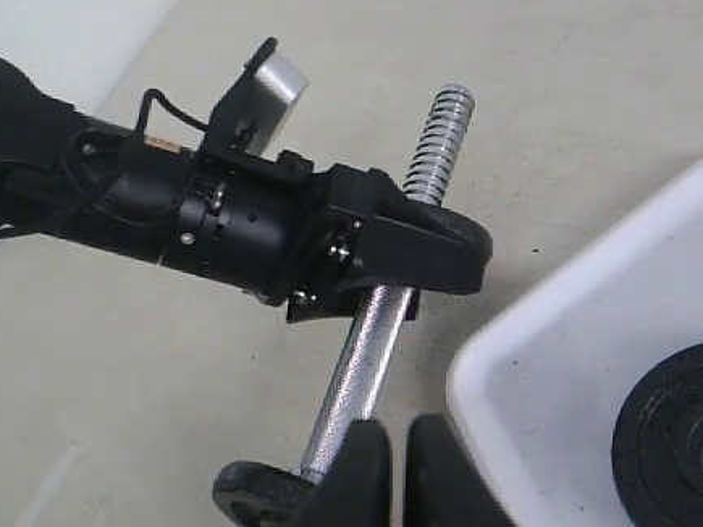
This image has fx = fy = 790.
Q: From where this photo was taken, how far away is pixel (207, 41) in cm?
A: Approx. 90.5 centimetres.
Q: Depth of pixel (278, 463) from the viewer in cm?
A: Approx. 47.1 centimetres.
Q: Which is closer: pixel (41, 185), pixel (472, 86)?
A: Pixel (41, 185).
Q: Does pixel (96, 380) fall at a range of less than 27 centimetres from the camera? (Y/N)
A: N.
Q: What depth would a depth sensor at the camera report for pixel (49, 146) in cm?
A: Approx. 33.0 centimetres.
